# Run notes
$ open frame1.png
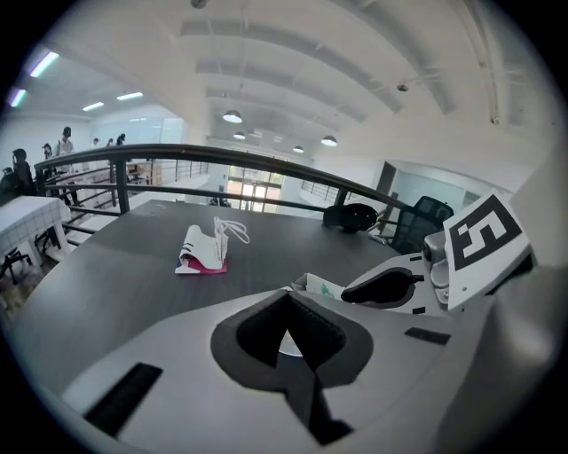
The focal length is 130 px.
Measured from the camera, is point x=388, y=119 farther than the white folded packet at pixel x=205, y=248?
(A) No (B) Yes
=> (B)
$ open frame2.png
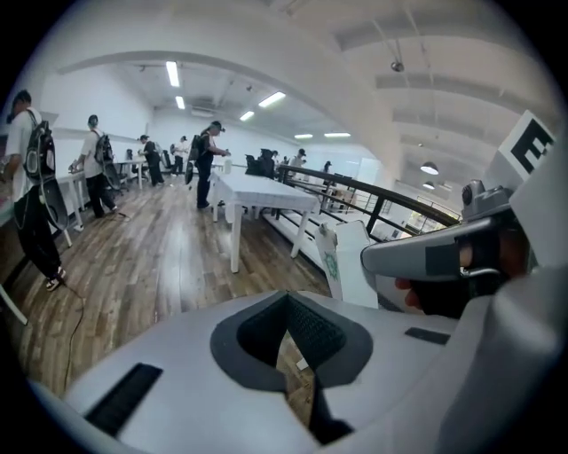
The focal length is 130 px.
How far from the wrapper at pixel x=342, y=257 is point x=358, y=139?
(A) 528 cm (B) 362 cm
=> (B)
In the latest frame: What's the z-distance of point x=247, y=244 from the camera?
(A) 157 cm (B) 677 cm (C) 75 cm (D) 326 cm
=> (A)
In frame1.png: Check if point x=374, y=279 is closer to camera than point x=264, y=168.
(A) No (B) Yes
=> (B)
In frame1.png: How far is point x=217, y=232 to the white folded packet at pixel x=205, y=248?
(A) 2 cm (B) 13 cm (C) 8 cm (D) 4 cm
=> (D)
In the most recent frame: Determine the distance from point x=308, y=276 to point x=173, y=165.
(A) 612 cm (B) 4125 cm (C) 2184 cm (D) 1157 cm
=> (A)
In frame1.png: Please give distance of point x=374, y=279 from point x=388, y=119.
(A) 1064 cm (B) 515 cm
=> (B)
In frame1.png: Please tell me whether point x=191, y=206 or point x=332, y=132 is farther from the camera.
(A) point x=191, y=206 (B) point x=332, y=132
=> (B)
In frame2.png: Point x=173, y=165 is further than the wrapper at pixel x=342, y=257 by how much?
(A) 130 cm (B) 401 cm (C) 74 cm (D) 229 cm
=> (B)
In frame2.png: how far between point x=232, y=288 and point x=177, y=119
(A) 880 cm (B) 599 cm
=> (B)
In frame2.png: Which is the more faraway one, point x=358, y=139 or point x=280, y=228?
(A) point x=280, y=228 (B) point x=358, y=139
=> (B)
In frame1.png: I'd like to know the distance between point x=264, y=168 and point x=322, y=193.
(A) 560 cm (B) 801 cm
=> (A)
